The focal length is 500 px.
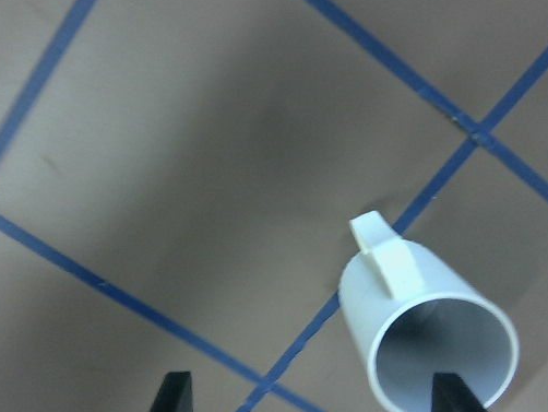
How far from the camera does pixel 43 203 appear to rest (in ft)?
1.10

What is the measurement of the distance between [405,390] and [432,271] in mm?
75

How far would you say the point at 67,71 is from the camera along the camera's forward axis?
0.31 meters

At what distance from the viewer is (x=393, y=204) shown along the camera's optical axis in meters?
0.35

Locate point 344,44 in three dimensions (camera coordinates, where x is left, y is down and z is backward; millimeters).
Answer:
(-44, -101, -316)

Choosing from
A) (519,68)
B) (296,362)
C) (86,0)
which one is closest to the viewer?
(86,0)

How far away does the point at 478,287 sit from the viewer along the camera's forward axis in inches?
14.63

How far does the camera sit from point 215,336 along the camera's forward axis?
14.63 inches

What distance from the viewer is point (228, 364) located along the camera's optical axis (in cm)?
37.9

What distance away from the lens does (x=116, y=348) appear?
0.37 metres

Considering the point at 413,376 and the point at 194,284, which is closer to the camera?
the point at 413,376

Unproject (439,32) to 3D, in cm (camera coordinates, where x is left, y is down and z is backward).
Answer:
(-10.3, -10.9, -31.7)

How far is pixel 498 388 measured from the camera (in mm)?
289

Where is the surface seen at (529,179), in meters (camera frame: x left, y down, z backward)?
(-0.176, -0.018, -0.349)

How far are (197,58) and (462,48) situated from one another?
167 millimetres

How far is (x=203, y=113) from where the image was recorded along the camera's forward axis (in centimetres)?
32.4

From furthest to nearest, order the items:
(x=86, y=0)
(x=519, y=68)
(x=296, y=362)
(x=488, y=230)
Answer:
(x=296, y=362), (x=488, y=230), (x=519, y=68), (x=86, y=0)

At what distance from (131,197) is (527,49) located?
274 millimetres

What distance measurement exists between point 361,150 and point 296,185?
0.05 m

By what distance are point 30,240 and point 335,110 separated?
0.22m

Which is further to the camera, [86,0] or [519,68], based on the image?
[519,68]

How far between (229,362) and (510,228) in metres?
0.23

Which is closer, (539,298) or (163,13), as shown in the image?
(163,13)
